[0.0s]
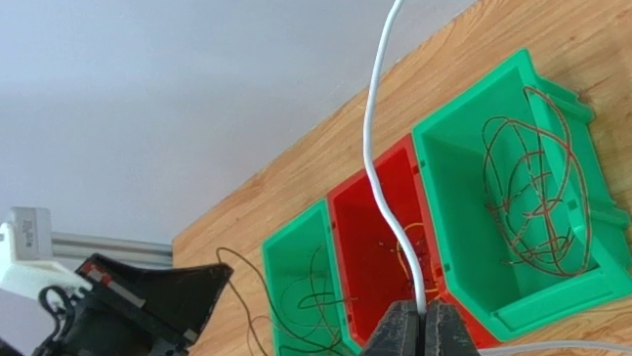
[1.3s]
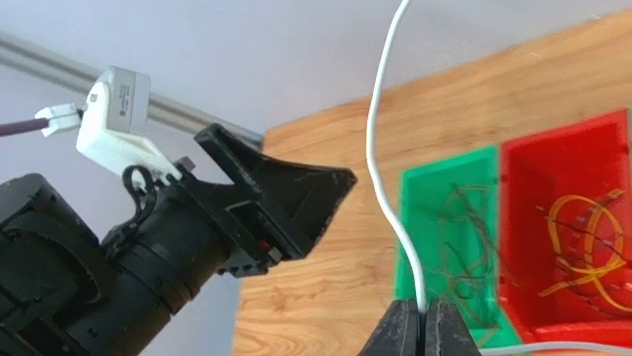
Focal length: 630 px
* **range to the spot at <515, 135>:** 63.3 cm
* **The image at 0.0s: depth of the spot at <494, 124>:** 49.7 cm
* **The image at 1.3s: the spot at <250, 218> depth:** 40.8 cm
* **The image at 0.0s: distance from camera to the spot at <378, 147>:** 68.2 cm
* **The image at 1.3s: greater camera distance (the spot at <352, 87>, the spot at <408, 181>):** the spot at <352, 87>
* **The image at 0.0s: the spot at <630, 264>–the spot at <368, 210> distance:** 26.2 cm
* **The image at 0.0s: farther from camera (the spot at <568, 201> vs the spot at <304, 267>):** the spot at <304, 267>
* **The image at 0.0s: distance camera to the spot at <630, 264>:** 40.9 cm
